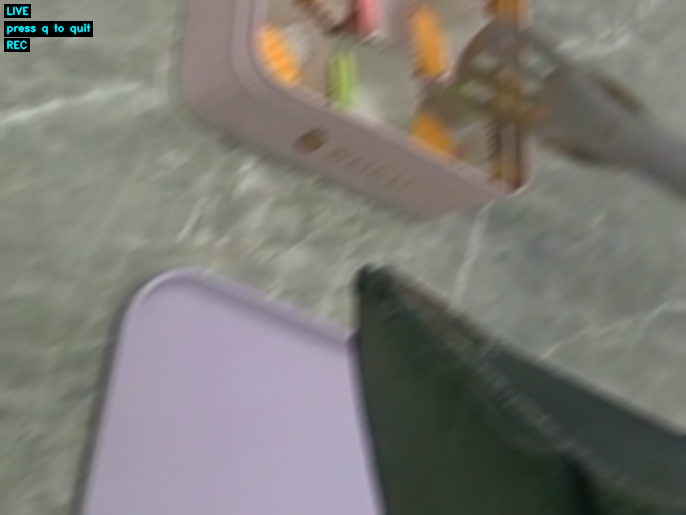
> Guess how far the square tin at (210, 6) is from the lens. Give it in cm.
It's 44.7 cm away.
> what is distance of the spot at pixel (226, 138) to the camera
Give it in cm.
Somewhere near 46.8 cm.
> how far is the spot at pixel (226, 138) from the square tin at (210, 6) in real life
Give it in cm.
I get 6.1 cm.
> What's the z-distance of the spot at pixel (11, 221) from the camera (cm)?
That's 38.0 cm.
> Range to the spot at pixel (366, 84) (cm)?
Around 50.9 cm.
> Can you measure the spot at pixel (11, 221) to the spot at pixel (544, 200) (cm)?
Around 35.9 cm, point to point.
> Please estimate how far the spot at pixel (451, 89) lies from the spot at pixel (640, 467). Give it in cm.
I get 45.0 cm.
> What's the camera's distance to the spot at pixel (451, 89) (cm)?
52.3 cm, roughly.
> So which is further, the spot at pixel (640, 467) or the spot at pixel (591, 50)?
The spot at pixel (591, 50) is further.
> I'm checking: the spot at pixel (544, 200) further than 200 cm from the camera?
No
